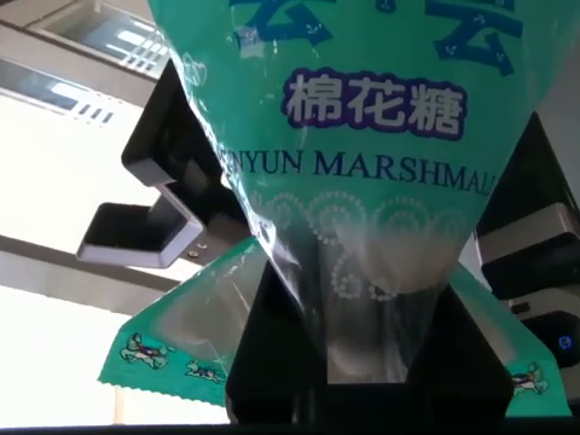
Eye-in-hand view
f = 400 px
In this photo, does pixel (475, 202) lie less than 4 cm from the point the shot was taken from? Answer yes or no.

No

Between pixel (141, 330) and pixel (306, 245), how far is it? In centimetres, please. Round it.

6 cm

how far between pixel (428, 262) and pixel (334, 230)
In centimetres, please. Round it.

2 cm

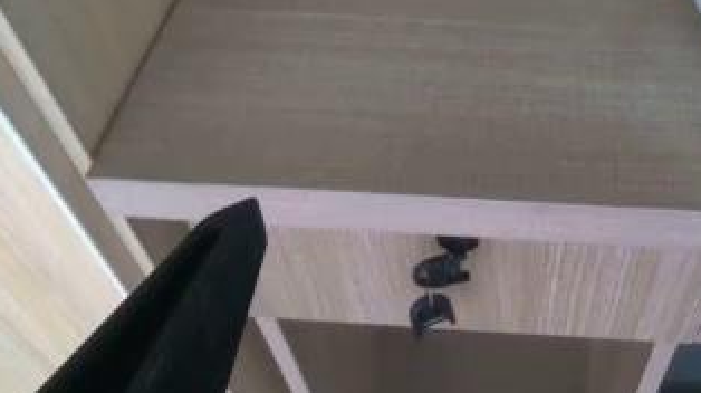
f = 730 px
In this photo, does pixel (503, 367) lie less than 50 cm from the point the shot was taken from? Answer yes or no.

No

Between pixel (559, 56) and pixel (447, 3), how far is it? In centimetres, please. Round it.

8 cm

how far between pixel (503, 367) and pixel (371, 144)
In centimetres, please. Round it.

57 cm

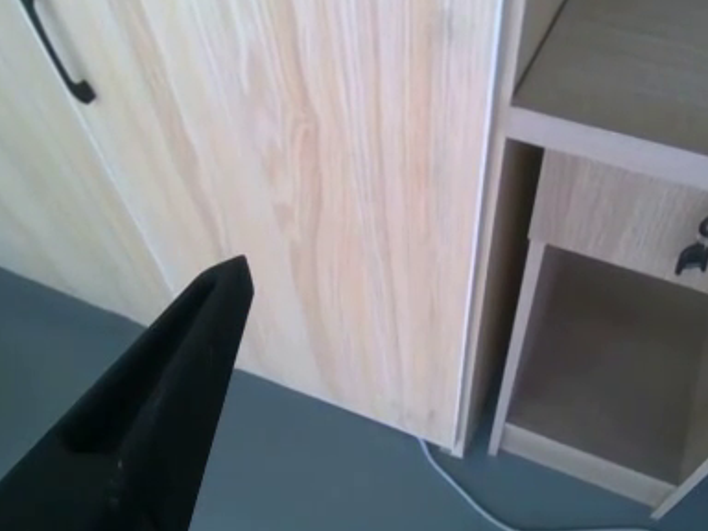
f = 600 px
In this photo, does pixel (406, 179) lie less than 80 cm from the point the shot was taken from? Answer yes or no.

Yes

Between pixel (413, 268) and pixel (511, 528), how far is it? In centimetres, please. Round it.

51 cm

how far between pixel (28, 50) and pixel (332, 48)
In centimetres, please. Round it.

34 cm

